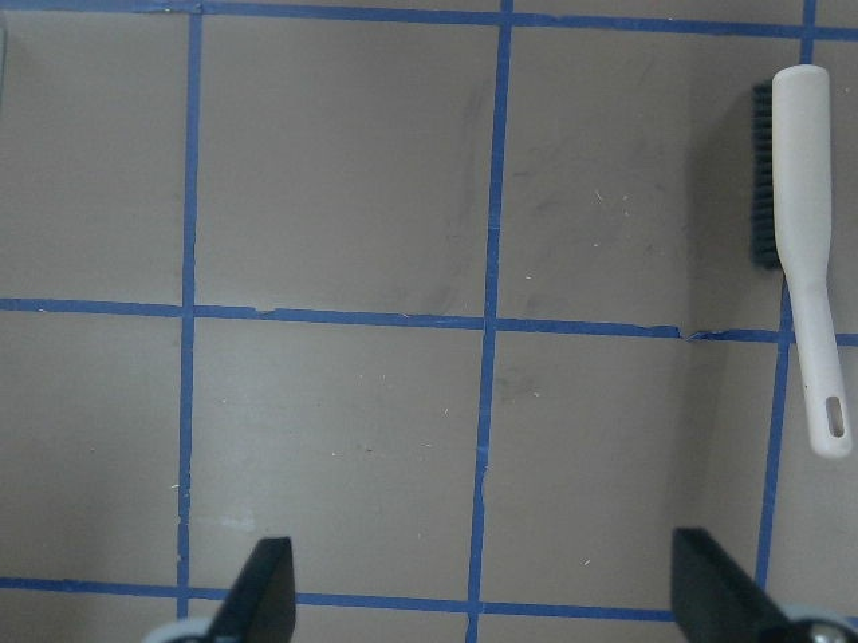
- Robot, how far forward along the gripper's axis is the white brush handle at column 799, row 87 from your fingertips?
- About 0.301 meters
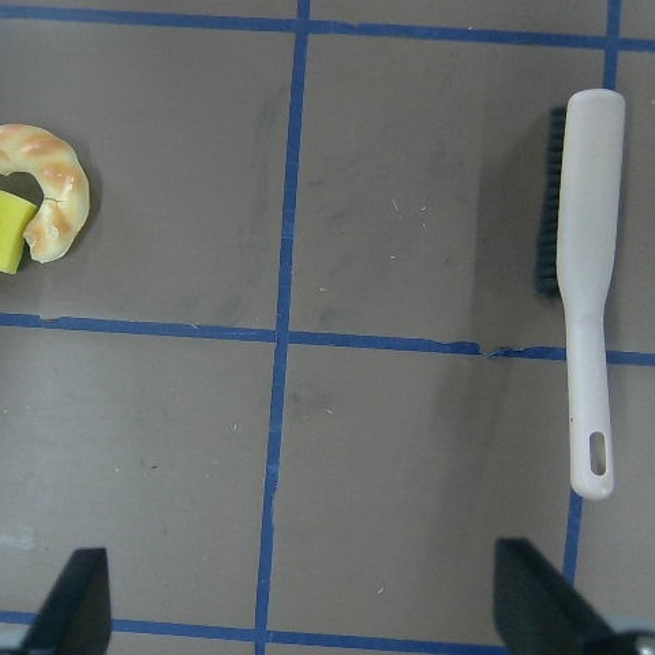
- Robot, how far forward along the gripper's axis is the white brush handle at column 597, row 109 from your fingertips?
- About 0.294 meters
